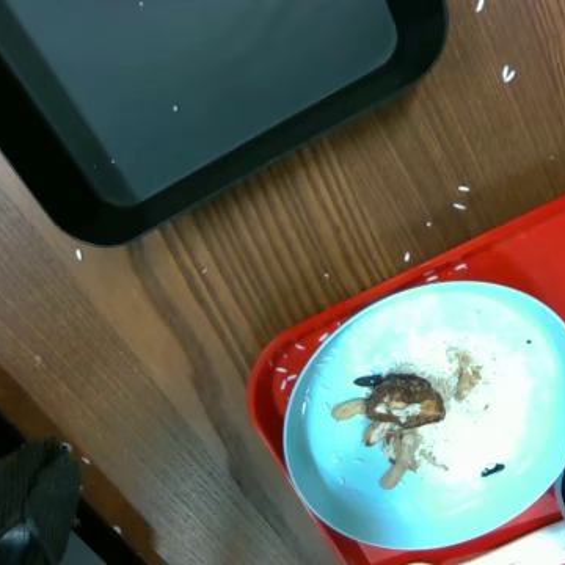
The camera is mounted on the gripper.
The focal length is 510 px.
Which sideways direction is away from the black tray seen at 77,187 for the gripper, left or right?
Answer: right
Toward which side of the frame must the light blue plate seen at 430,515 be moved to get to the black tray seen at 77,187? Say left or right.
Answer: left
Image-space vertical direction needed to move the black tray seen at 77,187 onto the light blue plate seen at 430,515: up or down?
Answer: down
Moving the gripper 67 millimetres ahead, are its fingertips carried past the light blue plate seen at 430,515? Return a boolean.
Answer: false
